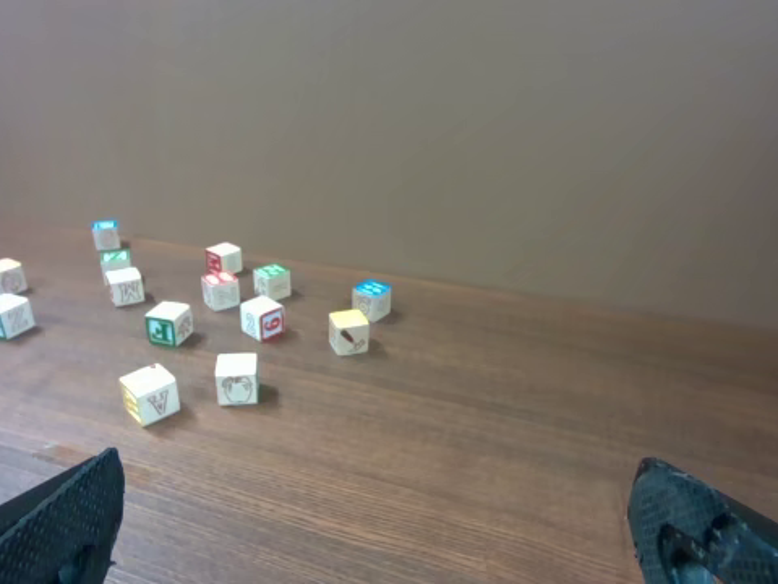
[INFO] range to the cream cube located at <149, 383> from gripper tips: 33.5 cm
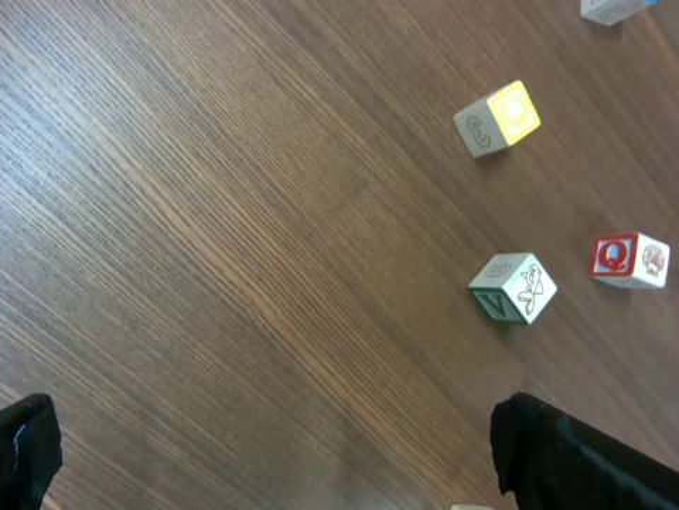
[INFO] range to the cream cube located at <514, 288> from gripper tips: 20.9 cm
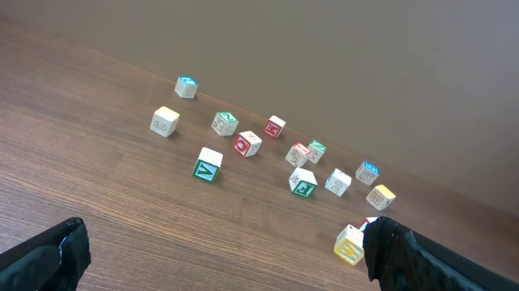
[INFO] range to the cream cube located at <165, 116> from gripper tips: 34.9 cm
